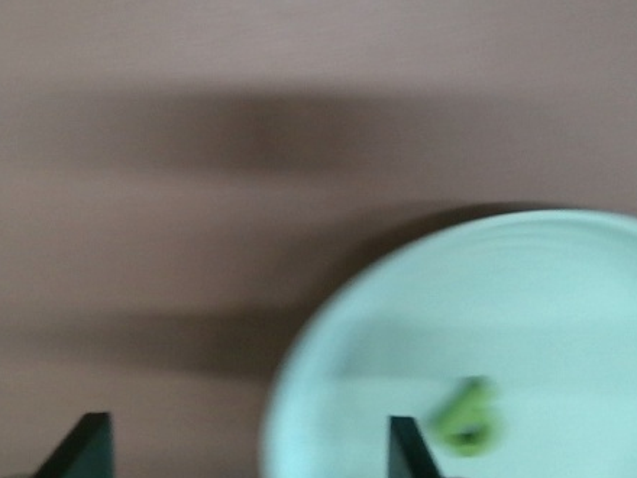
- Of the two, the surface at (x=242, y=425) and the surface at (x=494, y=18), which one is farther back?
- The surface at (x=242, y=425) lies farther out.
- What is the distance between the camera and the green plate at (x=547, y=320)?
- That's 0.226 meters.
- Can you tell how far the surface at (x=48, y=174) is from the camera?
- Roughly 0.211 meters from the viewpoint.
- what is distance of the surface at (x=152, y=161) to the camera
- Its depth is about 0.210 meters.
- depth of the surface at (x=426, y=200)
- Close to 0.216 meters.
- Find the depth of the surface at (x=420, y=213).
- Approximately 0.217 meters.
